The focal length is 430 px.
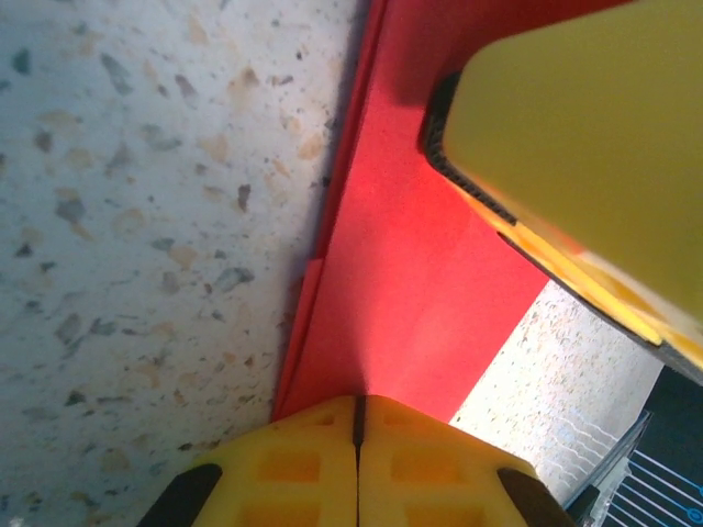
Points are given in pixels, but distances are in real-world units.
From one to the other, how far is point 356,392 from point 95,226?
0.060 metres

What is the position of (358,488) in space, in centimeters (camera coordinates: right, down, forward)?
(0.1, 3.0, 5.7)

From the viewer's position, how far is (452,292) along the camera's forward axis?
96 millimetres

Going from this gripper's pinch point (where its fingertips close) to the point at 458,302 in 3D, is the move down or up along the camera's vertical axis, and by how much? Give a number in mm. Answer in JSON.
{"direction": "up", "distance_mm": 25}

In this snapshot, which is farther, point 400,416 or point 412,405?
point 412,405

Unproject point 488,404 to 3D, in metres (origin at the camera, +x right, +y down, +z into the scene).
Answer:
(0.048, 0.050, 0.150)

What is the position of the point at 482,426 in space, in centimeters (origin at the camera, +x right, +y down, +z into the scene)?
(4.8, 5.9, 15.5)

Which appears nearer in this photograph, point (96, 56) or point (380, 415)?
point (96, 56)

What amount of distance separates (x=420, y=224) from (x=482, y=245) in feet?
0.077

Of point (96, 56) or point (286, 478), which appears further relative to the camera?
point (286, 478)

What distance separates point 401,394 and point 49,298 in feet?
0.250

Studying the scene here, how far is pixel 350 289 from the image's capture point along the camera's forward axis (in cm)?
7.5

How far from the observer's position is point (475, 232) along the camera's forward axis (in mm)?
92

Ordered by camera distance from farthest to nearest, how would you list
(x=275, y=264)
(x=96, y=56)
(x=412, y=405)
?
(x=412, y=405) > (x=275, y=264) > (x=96, y=56)

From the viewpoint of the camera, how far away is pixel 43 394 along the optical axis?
5.0 cm

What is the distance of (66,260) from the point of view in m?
0.047

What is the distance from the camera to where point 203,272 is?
0.058 meters

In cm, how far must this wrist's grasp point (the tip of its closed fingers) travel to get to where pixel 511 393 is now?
9.2

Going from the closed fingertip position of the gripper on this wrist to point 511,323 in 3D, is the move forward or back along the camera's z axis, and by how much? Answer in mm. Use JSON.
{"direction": "forward", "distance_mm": 28}

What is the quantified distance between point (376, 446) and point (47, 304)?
4.9 centimetres

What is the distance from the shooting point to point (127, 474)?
62mm

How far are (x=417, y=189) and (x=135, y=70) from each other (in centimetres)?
4.7

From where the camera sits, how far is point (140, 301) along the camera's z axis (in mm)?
54

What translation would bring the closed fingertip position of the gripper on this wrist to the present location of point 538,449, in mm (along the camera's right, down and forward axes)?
(98, 65, 132)

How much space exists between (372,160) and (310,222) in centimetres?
1.4

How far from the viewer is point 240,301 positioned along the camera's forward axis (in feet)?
0.210

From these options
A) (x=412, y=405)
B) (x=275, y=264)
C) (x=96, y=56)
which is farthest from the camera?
(x=412, y=405)
